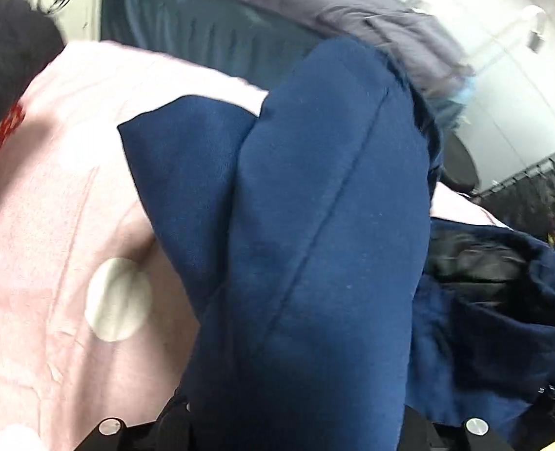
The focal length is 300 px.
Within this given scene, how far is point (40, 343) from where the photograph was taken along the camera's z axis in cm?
15.1

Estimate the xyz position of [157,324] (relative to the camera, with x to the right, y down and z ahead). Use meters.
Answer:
(-0.086, 0.068, 0.195)

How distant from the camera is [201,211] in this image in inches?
4.02

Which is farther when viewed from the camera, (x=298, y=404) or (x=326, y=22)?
(x=326, y=22)

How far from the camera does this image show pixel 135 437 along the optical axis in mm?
63

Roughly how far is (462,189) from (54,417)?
1139 millimetres

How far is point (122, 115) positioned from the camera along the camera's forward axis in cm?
26.6

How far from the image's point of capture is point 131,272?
0.202 m

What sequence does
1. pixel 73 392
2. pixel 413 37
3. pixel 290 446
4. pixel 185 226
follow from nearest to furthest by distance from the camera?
pixel 290 446
pixel 185 226
pixel 73 392
pixel 413 37

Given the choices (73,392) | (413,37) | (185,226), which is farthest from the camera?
(413,37)

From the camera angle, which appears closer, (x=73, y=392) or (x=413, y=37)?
(x=73, y=392)

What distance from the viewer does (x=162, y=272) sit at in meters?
0.212

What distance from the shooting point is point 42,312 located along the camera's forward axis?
16.3 cm

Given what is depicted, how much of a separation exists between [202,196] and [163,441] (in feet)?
0.257

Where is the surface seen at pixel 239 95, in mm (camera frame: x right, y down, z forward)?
(-46, -160, 342)

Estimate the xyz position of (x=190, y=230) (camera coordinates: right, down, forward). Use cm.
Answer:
(-3.0, 0.1, 10.2)

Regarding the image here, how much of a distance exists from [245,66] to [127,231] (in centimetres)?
72.1

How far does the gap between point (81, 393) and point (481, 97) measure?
4.709ft

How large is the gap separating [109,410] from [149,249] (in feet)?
0.404

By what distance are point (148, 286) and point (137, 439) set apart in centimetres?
15.1

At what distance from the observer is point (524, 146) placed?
0.944 metres

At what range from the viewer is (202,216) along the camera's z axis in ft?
0.333

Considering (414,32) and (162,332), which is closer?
(162,332)
